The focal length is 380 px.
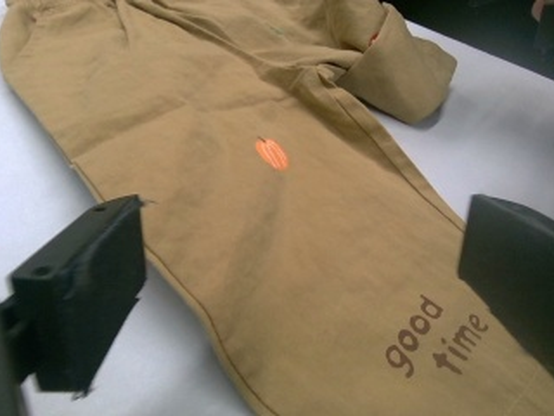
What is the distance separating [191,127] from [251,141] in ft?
0.12

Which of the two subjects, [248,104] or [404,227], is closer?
[404,227]

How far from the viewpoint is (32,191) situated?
0.567 ft

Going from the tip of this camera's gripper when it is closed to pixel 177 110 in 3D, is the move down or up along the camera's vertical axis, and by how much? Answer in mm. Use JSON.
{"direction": "up", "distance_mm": 56}

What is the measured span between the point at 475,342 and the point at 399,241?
5.8 cm

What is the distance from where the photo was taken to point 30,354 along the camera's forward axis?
0.200 feet

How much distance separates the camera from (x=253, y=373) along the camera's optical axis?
0.442 ft

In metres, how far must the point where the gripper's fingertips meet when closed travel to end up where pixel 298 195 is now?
0.10

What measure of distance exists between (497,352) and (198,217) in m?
0.14

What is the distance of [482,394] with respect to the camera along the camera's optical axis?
0.15 m

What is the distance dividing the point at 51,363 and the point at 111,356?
75mm

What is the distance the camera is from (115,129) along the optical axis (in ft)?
0.60

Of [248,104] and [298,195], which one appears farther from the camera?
[248,104]

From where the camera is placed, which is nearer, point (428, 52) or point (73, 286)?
point (73, 286)

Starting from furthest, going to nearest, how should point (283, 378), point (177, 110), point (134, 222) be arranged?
point (177, 110)
point (283, 378)
point (134, 222)

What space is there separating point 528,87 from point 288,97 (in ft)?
0.96

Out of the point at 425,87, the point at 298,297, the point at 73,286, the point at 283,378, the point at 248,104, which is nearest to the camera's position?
the point at 73,286

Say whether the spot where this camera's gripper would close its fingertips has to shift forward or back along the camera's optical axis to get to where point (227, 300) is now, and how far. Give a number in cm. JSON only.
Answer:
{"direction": "forward", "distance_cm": 2.6}

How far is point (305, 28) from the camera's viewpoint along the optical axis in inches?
13.63

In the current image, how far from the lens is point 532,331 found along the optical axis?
0.267ft

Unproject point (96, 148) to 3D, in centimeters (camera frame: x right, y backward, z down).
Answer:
(-8.5, -17.3, -2.8)

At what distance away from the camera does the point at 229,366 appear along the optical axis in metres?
0.13

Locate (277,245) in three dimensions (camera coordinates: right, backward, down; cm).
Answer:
(0.0, -18.1, 1.8)

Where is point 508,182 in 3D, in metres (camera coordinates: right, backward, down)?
(0.161, -0.267, -0.018)

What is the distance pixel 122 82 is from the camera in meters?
0.21

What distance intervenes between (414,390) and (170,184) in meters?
0.13

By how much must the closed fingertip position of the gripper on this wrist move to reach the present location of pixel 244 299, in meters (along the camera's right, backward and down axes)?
(-0.019, -0.039, 0.034)
